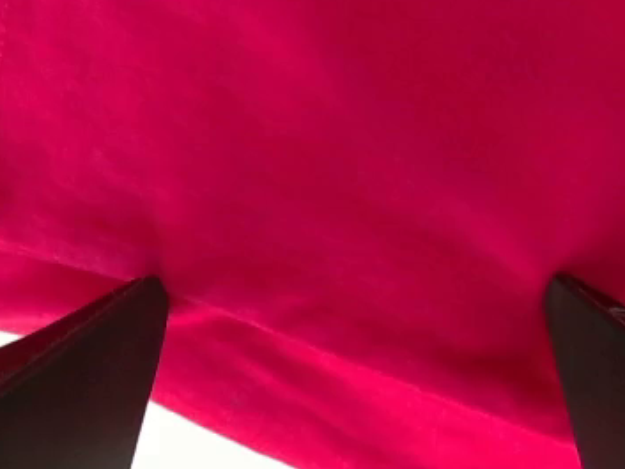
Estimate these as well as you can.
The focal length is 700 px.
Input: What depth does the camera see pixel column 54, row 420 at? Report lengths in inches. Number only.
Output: 4.0
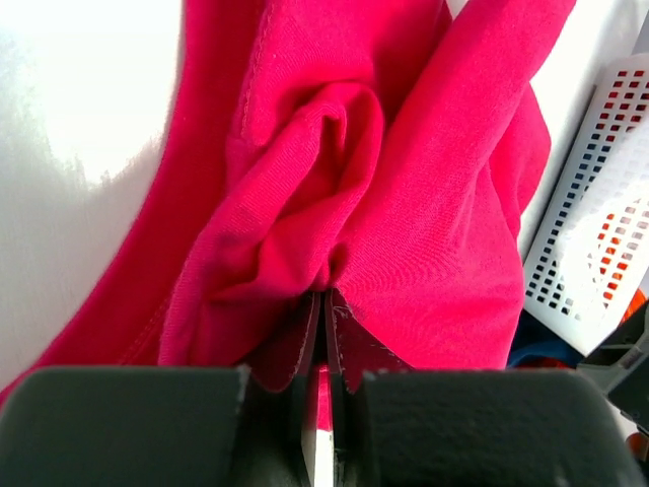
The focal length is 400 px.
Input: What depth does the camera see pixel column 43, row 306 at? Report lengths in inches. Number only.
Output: 3.6
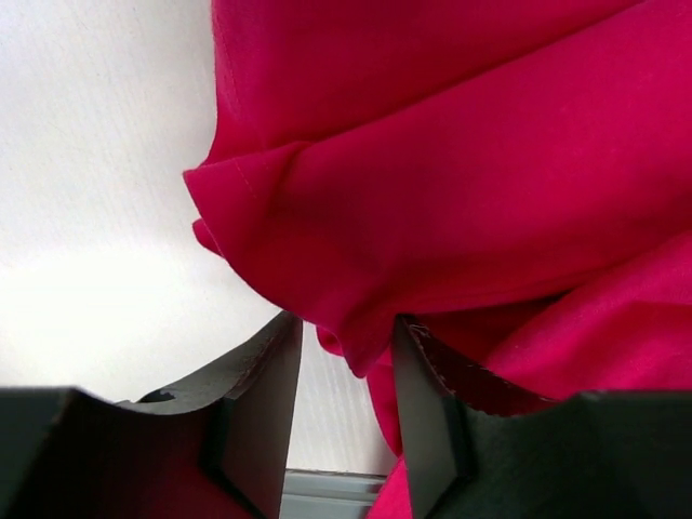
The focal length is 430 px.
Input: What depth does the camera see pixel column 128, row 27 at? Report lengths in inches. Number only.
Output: 5.3
